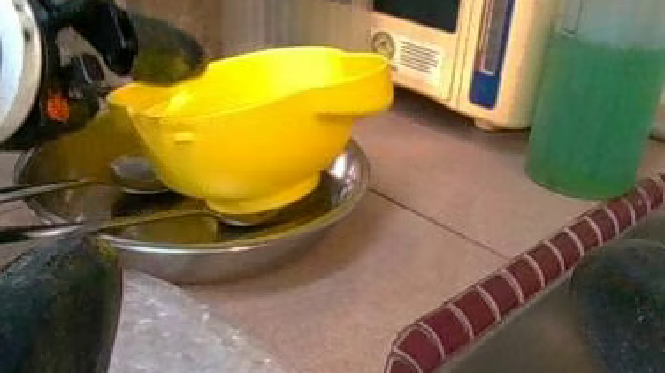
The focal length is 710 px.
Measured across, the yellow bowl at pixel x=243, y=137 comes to 107mm.
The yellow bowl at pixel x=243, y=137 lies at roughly 285mm from the camera.
